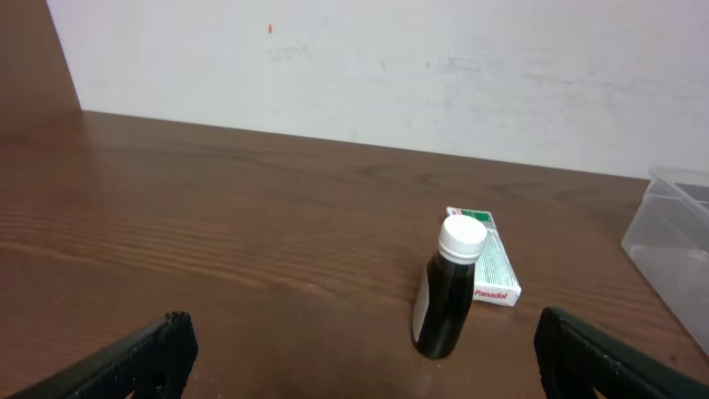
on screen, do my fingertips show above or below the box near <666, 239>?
below
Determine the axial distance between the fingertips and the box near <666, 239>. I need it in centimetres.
24.1 cm
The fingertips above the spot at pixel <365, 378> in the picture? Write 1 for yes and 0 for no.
1
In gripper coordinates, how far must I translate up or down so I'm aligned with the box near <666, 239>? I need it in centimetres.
12.6 cm down
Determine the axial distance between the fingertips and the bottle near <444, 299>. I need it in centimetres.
12.3 cm
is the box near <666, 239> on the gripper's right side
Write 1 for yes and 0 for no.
1
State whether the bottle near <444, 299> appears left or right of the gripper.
right
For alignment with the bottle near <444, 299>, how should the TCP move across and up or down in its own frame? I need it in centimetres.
6.1 cm right and 10.0 cm down
